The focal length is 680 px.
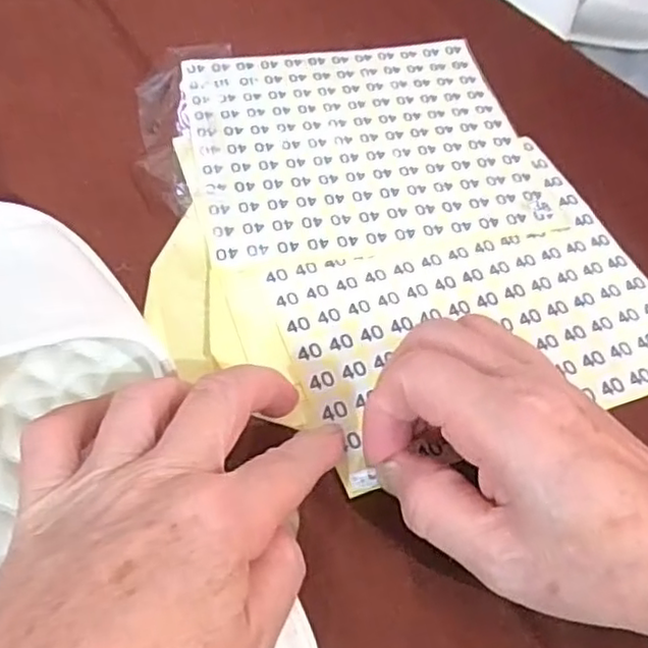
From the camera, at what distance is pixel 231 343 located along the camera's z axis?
0.923 feet

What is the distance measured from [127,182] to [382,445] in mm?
188

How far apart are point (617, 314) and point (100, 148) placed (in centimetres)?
26.2

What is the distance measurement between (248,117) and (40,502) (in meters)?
0.232

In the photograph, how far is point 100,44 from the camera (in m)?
0.397

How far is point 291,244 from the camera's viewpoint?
1.026ft

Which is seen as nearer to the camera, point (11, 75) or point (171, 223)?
point (171, 223)

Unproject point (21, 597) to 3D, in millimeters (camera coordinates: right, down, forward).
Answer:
(-75, 68, 170)

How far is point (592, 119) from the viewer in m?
0.383

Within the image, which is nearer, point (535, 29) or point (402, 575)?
point (402, 575)

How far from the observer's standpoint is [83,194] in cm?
32.7

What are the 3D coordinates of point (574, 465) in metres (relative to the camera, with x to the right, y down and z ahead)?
(0.071, 0.040, 0.195)

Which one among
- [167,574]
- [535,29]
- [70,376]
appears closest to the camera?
[167,574]

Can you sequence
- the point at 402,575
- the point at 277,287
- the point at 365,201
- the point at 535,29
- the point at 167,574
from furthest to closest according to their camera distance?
1. the point at 535,29
2. the point at 365,201
3. the point at 277,287
4. the point at 402,575
5. the point at 167,574

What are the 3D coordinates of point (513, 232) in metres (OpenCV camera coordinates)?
(0.090, -0.043, 0.325)

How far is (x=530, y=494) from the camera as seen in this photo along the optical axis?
196 millimetres

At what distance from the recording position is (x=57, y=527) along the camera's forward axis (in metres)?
0.194

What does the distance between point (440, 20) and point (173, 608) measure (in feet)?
1.300

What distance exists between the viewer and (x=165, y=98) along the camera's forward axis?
1.216ft

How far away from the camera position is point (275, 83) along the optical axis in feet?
1.255

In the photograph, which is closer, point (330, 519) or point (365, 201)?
point (330, 519)

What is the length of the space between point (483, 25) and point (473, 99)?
0.288ft

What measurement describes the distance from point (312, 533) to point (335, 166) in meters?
0.187
